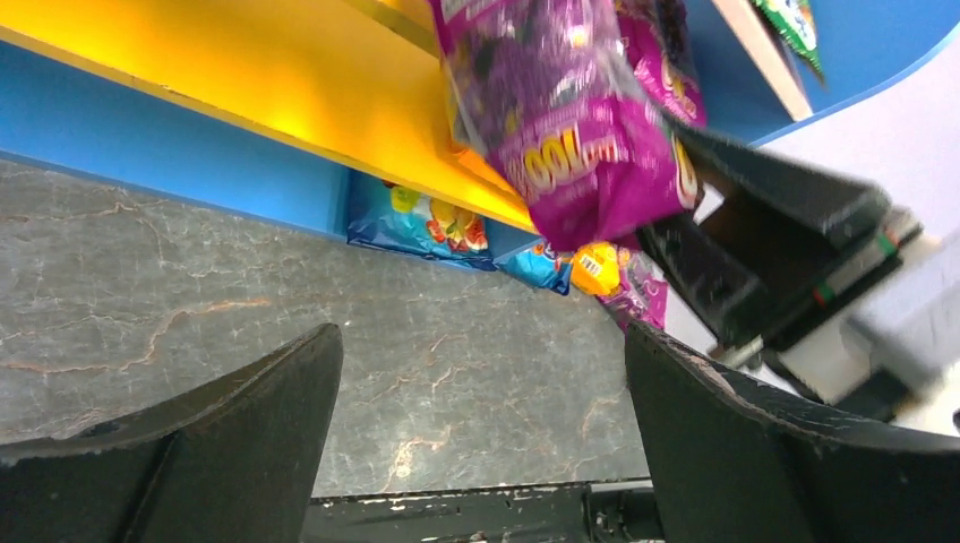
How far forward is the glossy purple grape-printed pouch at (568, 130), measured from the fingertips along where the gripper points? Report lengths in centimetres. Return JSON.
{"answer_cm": 6.9}
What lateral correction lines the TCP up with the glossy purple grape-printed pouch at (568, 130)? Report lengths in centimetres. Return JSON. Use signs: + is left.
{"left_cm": -3.1}
